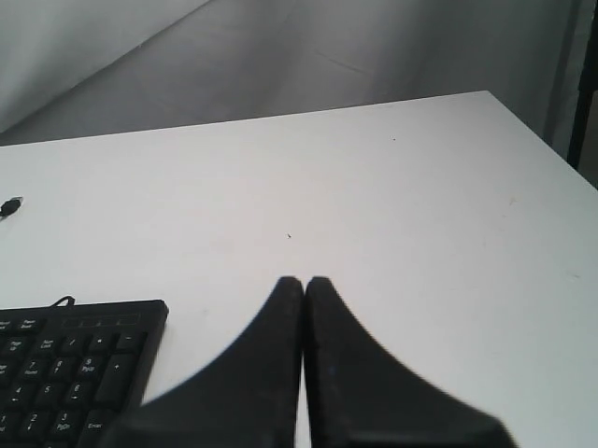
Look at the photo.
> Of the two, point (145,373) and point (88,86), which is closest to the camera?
Point (145,373)
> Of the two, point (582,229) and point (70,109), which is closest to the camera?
Point (582,229)
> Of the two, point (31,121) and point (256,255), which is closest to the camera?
Point (256,255)
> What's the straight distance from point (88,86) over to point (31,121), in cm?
About 14.8 cm
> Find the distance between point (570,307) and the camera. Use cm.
About 31.8 cm
